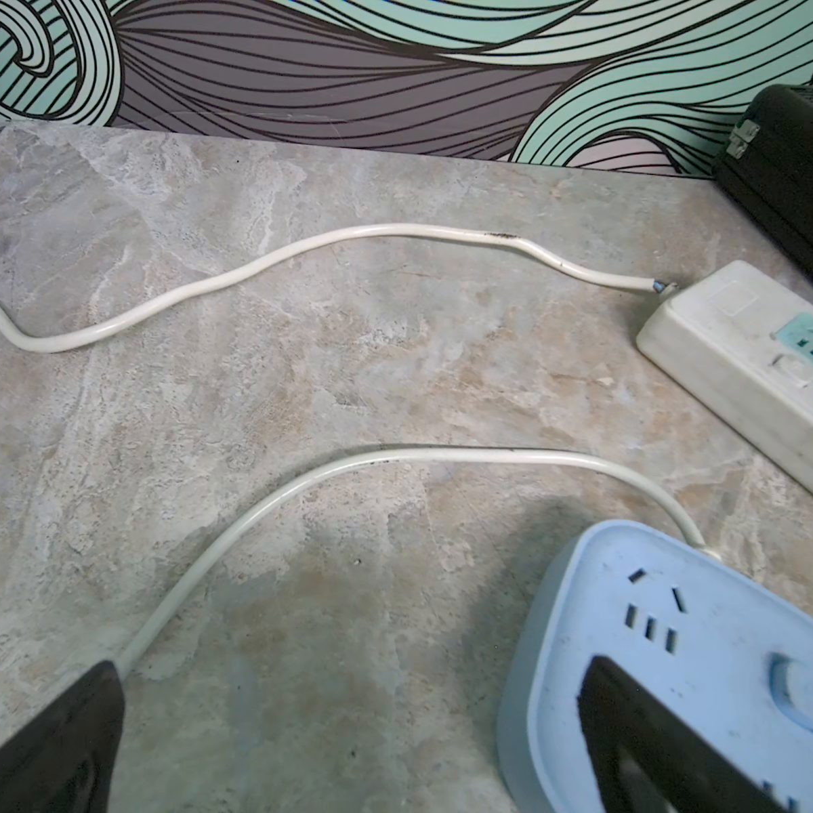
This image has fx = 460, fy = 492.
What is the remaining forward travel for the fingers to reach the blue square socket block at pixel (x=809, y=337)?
Roughly 15.8 centimetres.
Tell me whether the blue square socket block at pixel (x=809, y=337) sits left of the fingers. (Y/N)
N.
